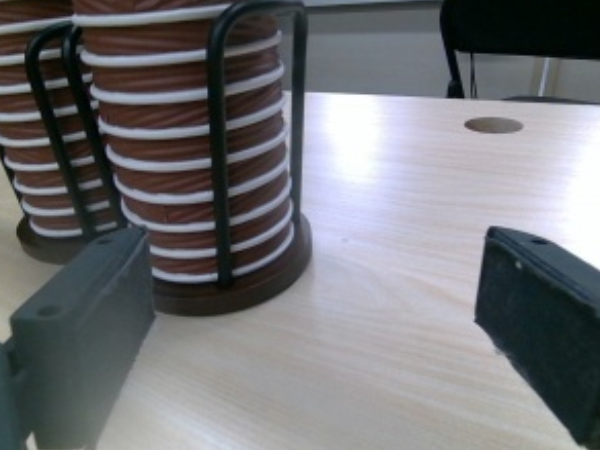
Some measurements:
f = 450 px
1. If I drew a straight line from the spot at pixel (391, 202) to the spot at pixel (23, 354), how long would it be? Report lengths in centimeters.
26.1 centimeters
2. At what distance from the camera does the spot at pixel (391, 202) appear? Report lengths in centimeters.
30.2 centimeters
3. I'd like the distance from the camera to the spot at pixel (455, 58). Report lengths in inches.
43.0 inches
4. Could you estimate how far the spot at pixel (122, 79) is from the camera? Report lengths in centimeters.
17.0 centimeters
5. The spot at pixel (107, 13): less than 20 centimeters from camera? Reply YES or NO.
YES
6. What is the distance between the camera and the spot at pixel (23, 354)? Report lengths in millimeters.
64 millimeters
